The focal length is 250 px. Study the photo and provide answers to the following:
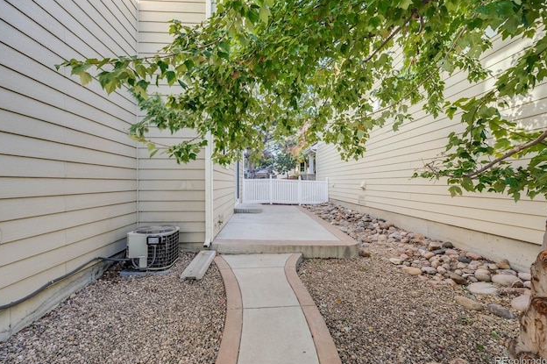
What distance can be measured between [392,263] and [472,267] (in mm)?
956

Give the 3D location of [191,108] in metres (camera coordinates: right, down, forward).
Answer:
(-0.76, -0.68, 2.25)

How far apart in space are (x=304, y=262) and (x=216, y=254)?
1.32m

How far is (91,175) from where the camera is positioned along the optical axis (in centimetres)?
276

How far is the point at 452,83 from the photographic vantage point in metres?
4.22

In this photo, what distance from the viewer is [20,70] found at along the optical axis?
76.6 inches

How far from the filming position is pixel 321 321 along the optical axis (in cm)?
202

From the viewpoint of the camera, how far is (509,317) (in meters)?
2.18

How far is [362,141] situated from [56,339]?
3.27m

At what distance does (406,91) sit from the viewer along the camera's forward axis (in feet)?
10.8

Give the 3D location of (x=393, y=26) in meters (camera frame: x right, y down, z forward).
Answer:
(0.87, -1.13, 1.79)

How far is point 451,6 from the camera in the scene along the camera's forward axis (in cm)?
142

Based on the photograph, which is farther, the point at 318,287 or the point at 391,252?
the point at 391,252

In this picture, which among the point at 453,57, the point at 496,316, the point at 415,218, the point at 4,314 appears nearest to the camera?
the point at 4,314

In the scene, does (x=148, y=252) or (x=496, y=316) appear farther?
(x=148, y=252)

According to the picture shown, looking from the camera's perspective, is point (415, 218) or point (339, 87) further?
point (415, 218)

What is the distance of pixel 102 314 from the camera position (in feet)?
7.16

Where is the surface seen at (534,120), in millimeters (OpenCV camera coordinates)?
(3092, -728, 2947)

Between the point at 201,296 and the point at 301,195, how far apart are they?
27.9 feet

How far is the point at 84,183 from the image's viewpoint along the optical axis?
2.66 metres

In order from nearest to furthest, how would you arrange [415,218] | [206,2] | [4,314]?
1. [4,314]
2. [206,2]
3. [415,218]

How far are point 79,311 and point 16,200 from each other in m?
1.11

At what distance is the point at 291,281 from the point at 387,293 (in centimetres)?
104
